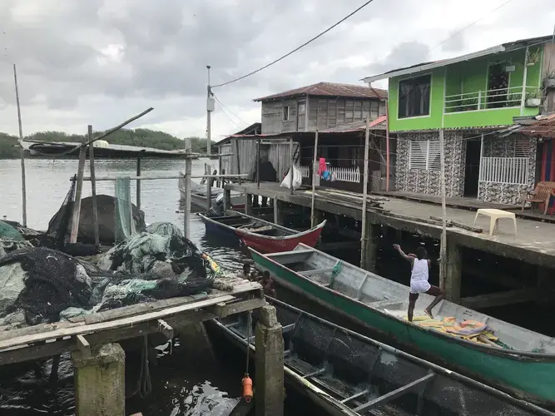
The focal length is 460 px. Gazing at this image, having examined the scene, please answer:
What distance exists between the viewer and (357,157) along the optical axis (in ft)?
67.9

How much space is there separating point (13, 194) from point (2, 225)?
1331 inches

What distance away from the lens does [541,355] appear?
6477 millimetres

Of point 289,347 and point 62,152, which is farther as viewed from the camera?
point 62,152

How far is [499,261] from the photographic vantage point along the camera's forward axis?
14.3 metres

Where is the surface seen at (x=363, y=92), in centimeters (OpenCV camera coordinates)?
(498, -670, 2650)

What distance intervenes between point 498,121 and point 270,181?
13.6 metres

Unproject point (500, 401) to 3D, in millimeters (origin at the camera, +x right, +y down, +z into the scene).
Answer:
(2760, 2394, 5645)

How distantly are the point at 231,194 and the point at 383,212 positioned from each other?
18.6 meters

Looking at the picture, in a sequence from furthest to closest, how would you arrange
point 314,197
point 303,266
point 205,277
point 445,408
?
point 314,197, point 303,266, point 205,277, point 445,408

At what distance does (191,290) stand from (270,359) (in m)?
1.47

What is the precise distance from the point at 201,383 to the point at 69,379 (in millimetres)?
2349

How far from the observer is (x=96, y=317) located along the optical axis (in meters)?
5.57

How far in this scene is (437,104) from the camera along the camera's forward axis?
1712cm

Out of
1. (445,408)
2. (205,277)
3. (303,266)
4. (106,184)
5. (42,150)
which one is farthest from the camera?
(106,184)

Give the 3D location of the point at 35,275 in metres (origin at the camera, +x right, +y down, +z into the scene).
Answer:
(-3.32, 0.93, 6.25)

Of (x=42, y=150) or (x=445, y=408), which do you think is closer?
(x=445, y=408)

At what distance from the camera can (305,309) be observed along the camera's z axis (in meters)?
12.0

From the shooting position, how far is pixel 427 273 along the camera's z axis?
8.54 metres

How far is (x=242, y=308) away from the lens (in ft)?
21.0

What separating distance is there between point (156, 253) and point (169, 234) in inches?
55.5

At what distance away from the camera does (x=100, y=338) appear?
5.26m

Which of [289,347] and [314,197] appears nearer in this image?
[289,347]
